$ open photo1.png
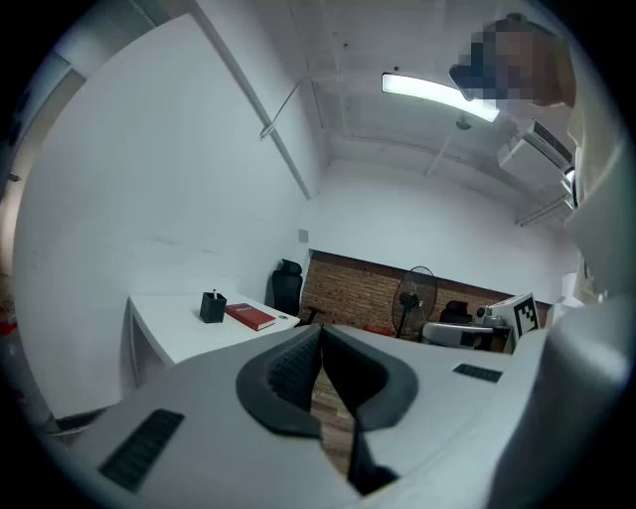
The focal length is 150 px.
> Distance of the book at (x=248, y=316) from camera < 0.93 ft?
No.
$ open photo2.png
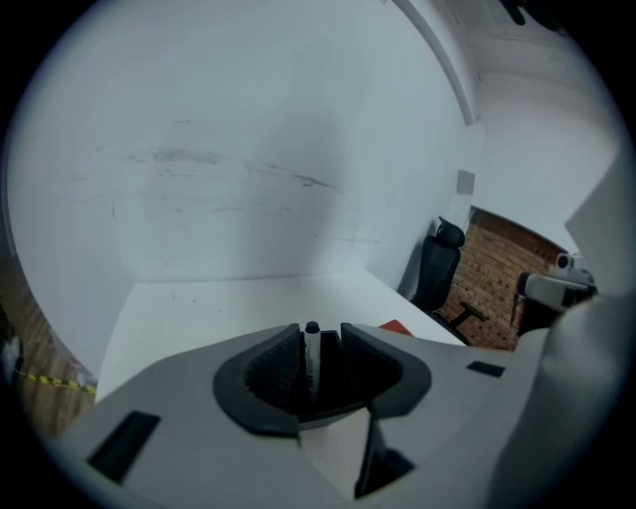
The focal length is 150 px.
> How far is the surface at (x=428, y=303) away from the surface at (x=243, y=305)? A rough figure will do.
4 ft.
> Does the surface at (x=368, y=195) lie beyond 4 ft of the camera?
No.
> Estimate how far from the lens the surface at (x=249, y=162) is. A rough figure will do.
1 ft.
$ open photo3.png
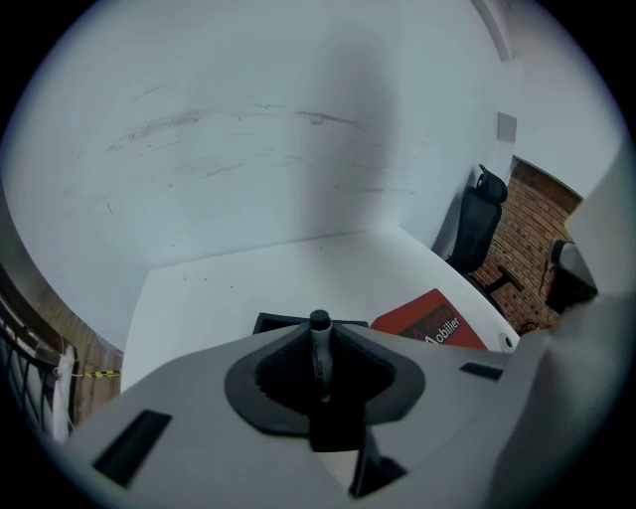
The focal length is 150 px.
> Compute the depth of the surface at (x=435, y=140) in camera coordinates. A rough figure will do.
1 ft.
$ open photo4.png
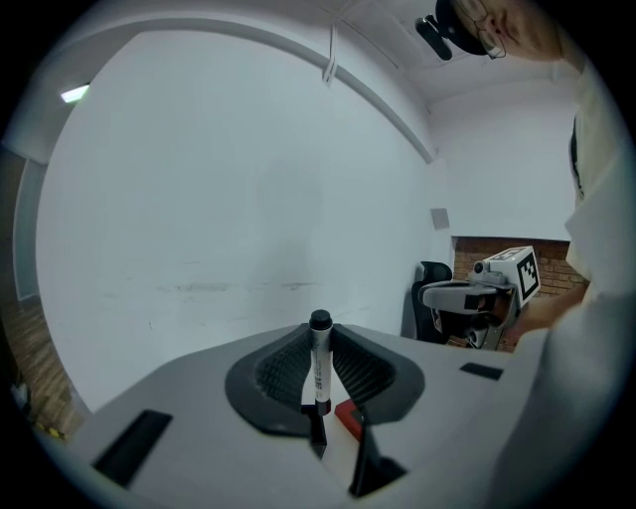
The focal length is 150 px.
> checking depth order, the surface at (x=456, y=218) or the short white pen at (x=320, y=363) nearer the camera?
The short white pen at (x=320, y=363).
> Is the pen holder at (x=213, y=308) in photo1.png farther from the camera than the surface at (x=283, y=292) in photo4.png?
Yes.
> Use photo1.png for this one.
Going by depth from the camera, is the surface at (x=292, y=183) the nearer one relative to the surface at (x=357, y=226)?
Yes.
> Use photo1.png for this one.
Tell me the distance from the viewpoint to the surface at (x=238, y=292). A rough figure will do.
4 ft.
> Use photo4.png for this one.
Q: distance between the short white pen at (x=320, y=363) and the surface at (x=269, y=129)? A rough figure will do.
2 ft.
